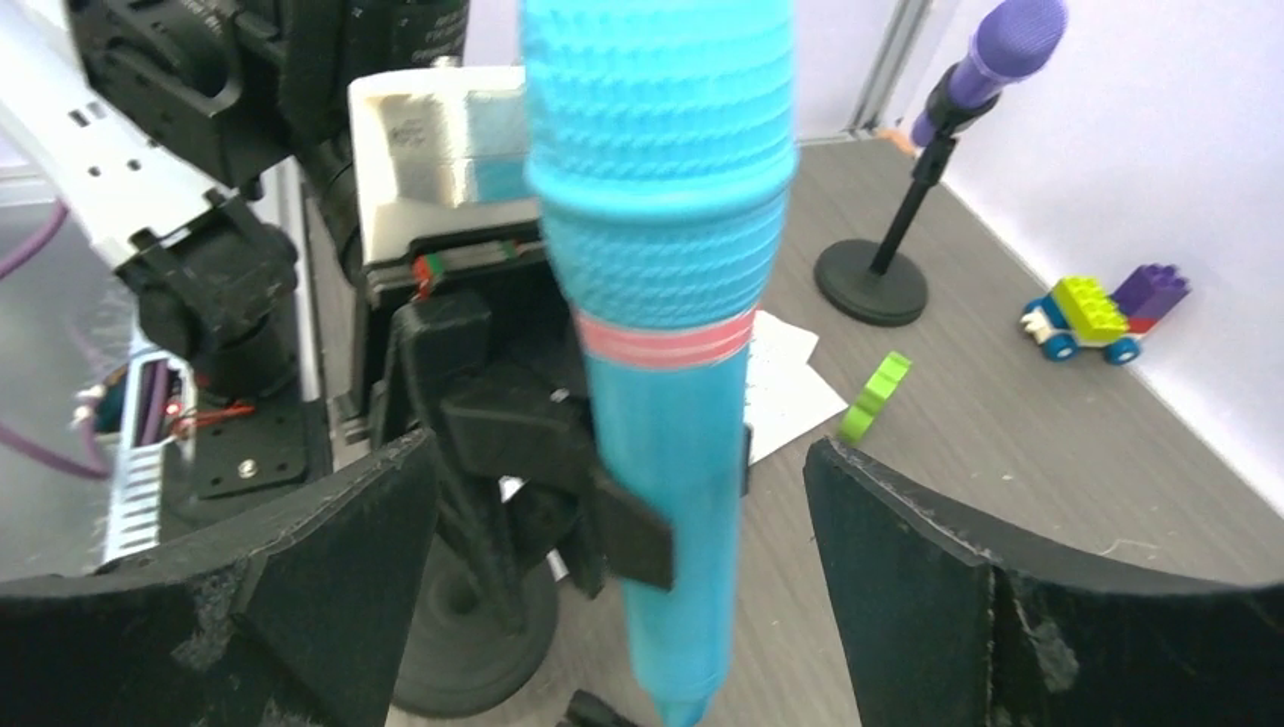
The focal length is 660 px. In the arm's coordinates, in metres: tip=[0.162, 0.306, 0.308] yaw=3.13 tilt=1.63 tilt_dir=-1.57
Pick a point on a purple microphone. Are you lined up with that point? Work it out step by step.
Purple microphone: at (992, 59)
Going straight down, the gripper lands at: (620, 451)
Offset right in the picture ≈ 0.230 m
Offset up in the picture ≈ 0.329 m
Picture right, in the arm's axes = (cos(yaw), sin(yaw)) = (cos(3.13), sin(3.13)) = (-1.000, 0.012)
Picture up, in the arm's axes = (-sin(yaw), cos(yaw)) = (-0.012, -1.000)
Move = offset right × picture right + offset up × picture up = 0.230 × (-1.000, 0.012) + 0.329 × (-0.012, -1.000) = (-0.234, -0.326) m
Goal = tip + move = (0.162, 0.306) + (-0.234, -0.326) = (-0.072, -0.020) m
Length of the move = √((-0.234)² + (-0.326)²) = 0.401 m
Lined up (within 0.02 m)? 0.401 ≥ 0.02, so no
